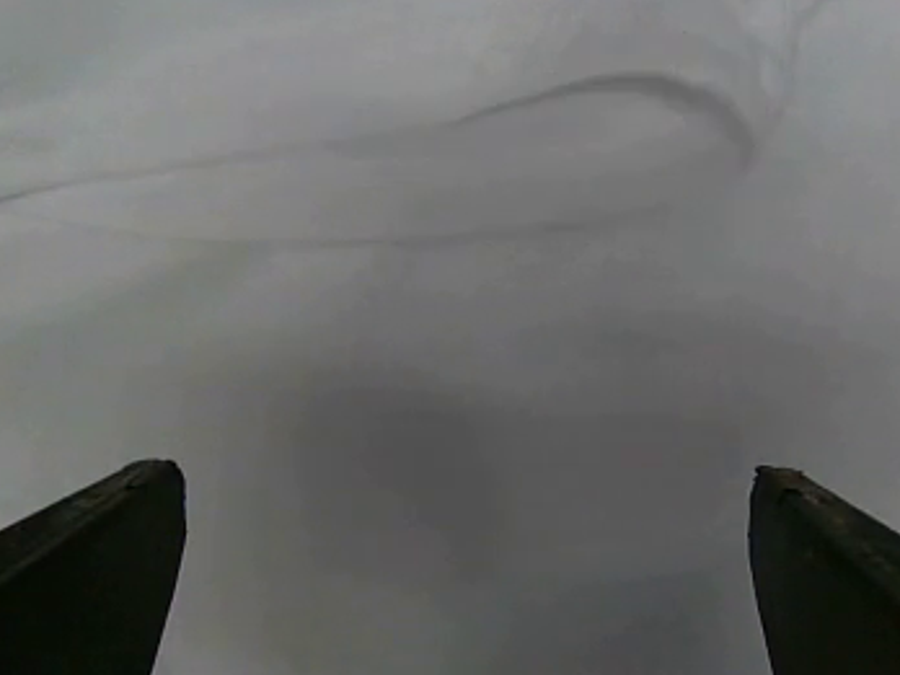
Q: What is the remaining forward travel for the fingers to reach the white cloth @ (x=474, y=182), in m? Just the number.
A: 0.072
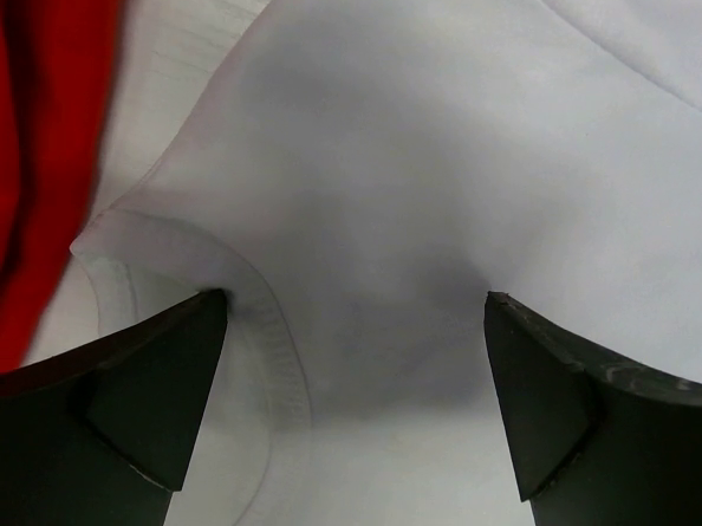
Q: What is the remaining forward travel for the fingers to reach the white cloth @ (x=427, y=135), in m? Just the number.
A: 0.029
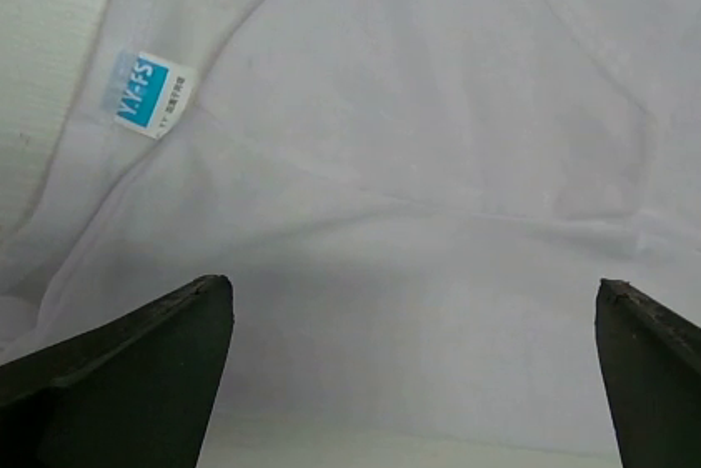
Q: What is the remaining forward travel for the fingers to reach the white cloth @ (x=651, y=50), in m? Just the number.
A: 0.159
